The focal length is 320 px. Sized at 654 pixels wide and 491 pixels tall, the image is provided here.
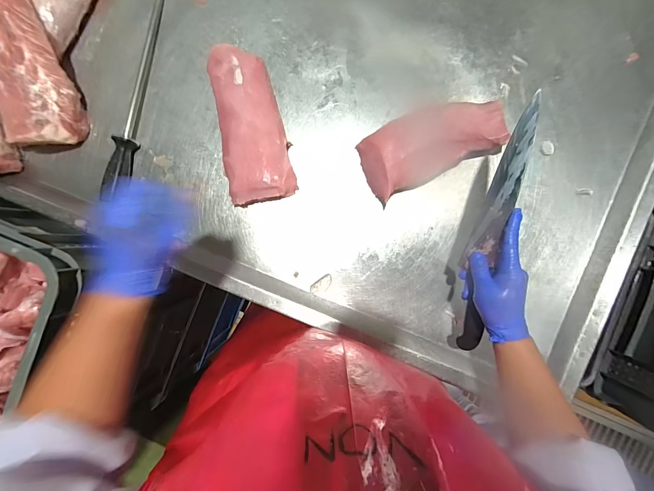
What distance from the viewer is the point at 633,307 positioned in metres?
0.822

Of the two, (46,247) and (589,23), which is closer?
(46,247)

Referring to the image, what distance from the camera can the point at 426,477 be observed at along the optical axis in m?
0.221

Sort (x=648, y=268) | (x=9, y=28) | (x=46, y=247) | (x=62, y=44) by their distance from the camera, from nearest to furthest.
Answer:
(x=46, y=247), (x=9, y=28), (x=62, y=44), (x=648, y=268)

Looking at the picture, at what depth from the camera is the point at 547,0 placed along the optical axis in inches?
20.98

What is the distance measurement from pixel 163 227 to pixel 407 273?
0.385 m

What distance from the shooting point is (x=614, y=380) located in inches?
32.69

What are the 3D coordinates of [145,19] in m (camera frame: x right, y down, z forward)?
(-0.337, -0.420, 0.588)

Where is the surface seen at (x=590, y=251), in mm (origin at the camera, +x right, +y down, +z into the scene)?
(435, 10, 519)

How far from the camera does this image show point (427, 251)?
1.805 feet

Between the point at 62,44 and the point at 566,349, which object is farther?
the point at 62,44

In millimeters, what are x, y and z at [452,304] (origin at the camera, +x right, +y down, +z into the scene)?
(219, 102, 549)

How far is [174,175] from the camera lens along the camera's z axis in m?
0.580

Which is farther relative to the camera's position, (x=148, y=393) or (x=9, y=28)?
(x=148, y=393)

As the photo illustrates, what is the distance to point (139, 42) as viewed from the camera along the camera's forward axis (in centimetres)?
58.7

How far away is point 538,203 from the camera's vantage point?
0.533 m

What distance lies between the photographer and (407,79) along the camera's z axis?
55.8cm

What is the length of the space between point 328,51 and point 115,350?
0.556 metres

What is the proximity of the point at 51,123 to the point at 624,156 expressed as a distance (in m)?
0.968

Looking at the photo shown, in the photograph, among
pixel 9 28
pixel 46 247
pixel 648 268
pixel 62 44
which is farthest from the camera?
pixel 648 268

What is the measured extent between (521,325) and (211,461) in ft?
1.301

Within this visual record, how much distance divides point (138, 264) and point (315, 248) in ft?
0.940

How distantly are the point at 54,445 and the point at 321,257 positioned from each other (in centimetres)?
39.5
